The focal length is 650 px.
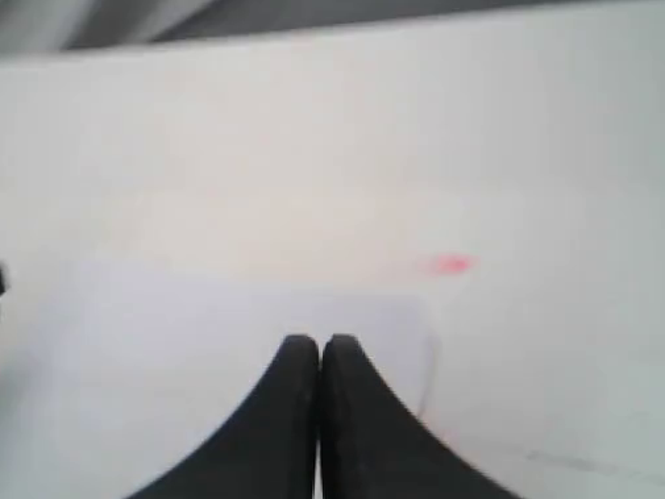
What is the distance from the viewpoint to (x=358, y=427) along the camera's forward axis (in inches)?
3.29

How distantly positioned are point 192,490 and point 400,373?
0.341m

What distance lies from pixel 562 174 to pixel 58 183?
0.471 m

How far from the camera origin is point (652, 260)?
1.325 feet

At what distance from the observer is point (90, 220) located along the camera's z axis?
1.930ft

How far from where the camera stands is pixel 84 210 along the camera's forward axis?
60.0 cm

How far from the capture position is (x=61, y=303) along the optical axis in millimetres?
527

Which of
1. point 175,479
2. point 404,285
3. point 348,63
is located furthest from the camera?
point 348,63

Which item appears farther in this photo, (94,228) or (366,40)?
(366,40)

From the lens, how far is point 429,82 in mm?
577

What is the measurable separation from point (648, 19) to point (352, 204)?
0.296 metres

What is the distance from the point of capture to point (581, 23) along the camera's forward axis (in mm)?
572

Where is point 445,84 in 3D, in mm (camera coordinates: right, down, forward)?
(99, -144, 570)

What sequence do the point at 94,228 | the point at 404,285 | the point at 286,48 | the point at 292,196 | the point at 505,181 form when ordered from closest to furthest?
1. the point at 404,285
2. the point at 505,181
3. the point at 292,196
4. the point at 94,228
5. the point at 286,48

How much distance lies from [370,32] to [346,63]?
53 mm

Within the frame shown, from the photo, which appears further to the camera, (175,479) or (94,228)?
(94,228)

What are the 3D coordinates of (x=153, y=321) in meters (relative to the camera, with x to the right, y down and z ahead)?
(-0.134, 0.054, 0.485)

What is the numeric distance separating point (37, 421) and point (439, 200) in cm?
32.8

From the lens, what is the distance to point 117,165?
24.88 inches

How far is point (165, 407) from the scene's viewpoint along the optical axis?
0.434 meters

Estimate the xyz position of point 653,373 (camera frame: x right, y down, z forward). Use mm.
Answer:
(172, 66, 360)

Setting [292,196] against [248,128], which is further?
[248,128]

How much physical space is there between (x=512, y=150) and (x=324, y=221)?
152 millimetres
